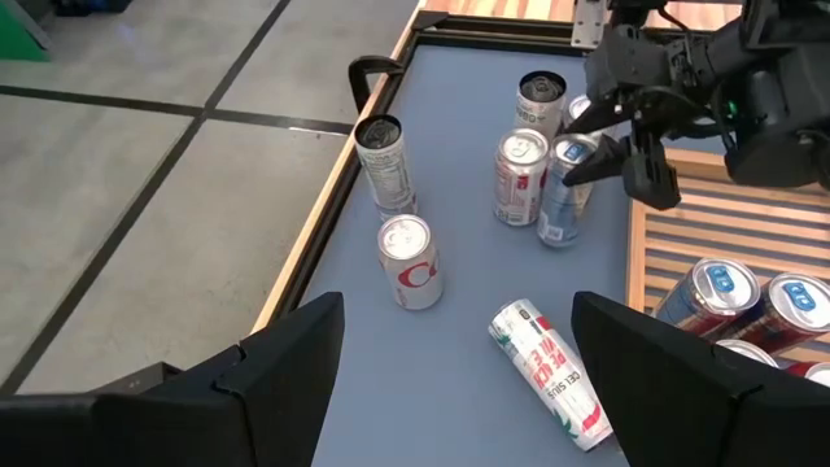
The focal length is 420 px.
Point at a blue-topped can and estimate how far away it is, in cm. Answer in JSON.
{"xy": [716, 292], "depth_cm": 36.2}
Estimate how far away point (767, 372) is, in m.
0.063
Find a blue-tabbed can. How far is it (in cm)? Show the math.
Pixel: (572, 147)
Opposite edges: (545, 186), (590, 195)
Size in the image = sqrt((590 - 545)^2 + (195 - 186)^2) = 46 px
Actual size: about 5.1 cm
Distance from the camera = focal length * actual size / size in the image = 420 * 5.1 / 46 = 46.6 cm
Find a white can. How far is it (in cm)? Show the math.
Pixel: (410, 265)
Opposite edges: (385, 271), (437, 252)
Size in the image = sqrt((437 - 385)^2 + (271 - 252)^2) = 55 px
Actual size: about 6.0 cm
Distance from the camera = focal length * actual size / size in the image = 420 * 6.0 / 55 = 45.8 cm
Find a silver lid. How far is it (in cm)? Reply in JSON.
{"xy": [796, 291], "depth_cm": 35.4}
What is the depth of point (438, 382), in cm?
48.0
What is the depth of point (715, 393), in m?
0.060
